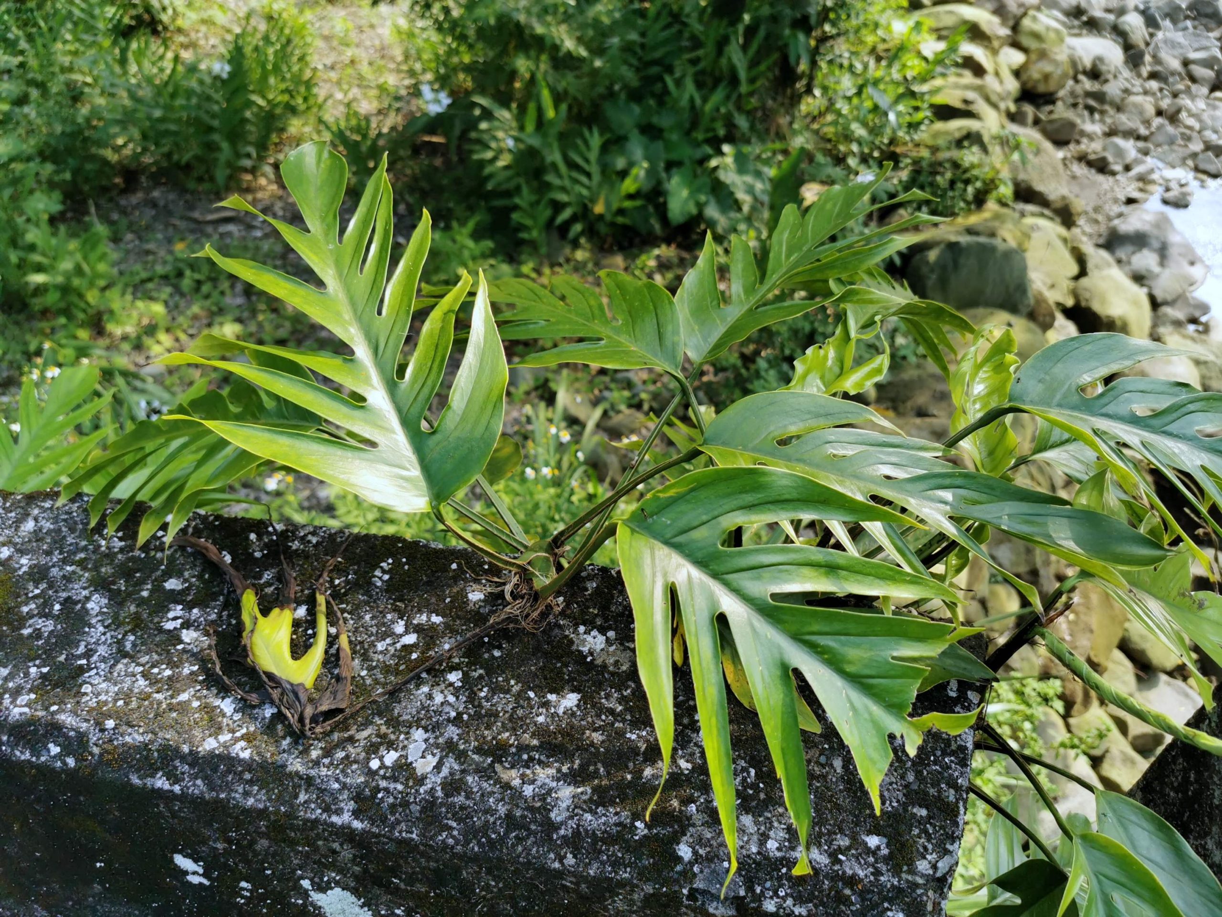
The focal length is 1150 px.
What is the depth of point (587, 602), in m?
1.231
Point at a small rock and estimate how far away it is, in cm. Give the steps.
Position in the image: (1111, 304)
Endpoints: (1074, 290), (1149, 319)
Size in pixels = √((1149 − 1074)² + (319 − 290)²) = 80 px
Real size ≈ 22.3 cm
Depth = focal length × real size / size in pixels = 1150 × 22.3 / 80 = 320.6 cm
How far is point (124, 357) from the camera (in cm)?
248.4
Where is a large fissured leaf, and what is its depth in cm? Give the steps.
Position in the image: (917, 483)
Endpoints: (722, 413), (1159, 560)
Size in pixels = √((1159 − 722)² + (560 − 413)²) = 461 px
Real size ≈ 44.7 cm
Depth = focal length × real size / size in pixels = 1150 × 44.7 / 461 = 111.5 cm
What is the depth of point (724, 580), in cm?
107.6
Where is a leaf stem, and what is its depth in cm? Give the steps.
Position in the image: (618, 495)
Endpoints: (551, 540), (698, 449)
Size in pixels = √((698 − 551)² + (540 − 449)²) = 173 px
Real size ≈ 17.9 cm
Depth = focal length × real size / size in pixels = 1150 × 17.9 / 173 = 119.0 cm
